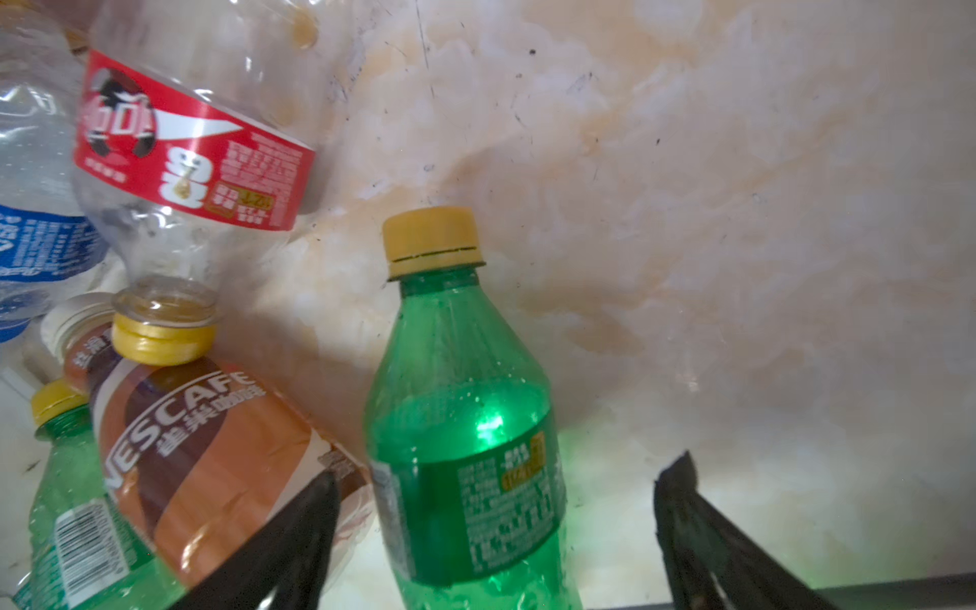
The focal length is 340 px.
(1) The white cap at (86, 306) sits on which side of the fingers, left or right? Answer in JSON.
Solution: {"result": "left"}
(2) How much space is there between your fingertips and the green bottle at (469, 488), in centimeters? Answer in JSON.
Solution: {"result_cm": 0.8}
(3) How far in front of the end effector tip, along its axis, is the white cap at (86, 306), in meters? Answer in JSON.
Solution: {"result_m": 0.074}
